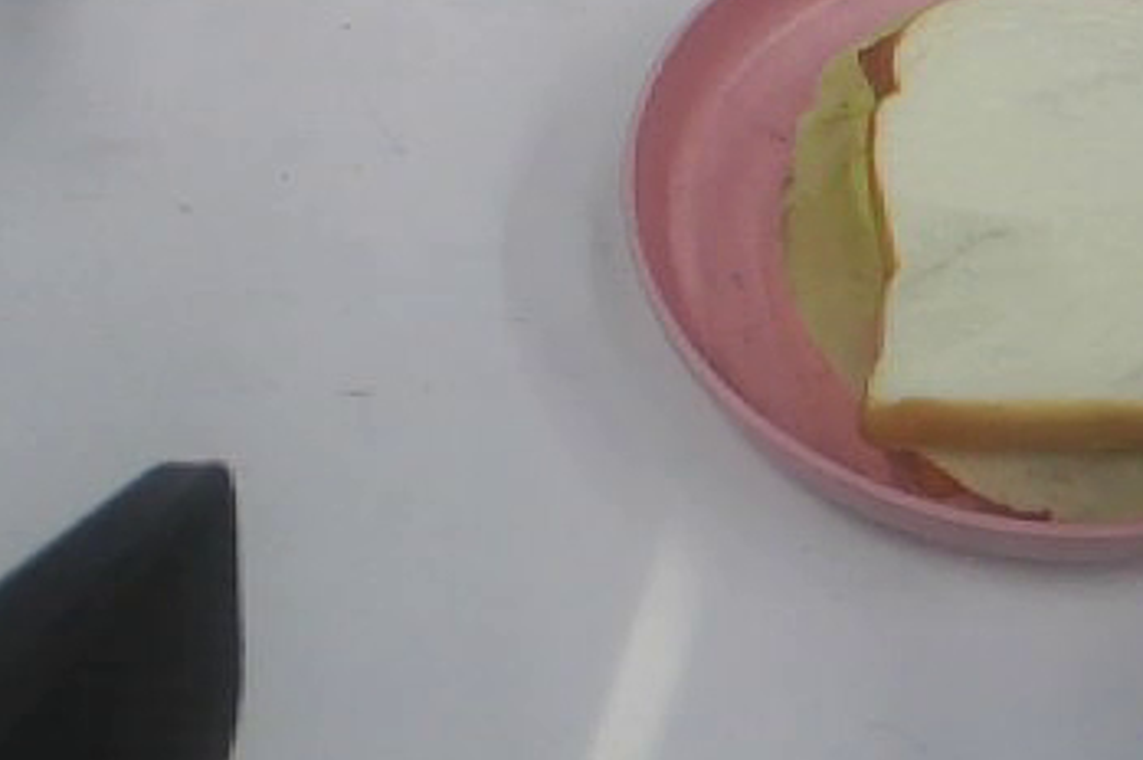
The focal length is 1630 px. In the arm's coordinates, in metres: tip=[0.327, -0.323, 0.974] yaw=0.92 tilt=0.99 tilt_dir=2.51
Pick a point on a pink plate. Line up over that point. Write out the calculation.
Pink plate: at (728, 93)
Spot straight below the gripper: below the image
Error right in the image: about 0.002 m
Error up in the image: about 0.239 m
Image right, in the arm's axes = (cos(yaw), sin(yaw)) = (cos(0.92), sin(0.92)) = (0.606, 0.796)
Image up, in the arm's axes = (-sin(yaw), cos(yaw)) = (-0.796, 0.606)
Move = error right * image right + error up * image up = 0.002 * (0.606, 0.796) + 0.239 * (-0.796, 0.606) = (-0.189, 0.146) m
Target = tip + move = (0.327, -0.323) + (-0.189, 0.146) = (0.138, -0.177) m
Length of the move = sqrt((-0.189)^2 + 0.146^2) = 0.239 m
Already lined up (within 0.02 m)? 0.239 >= 0.02, so no
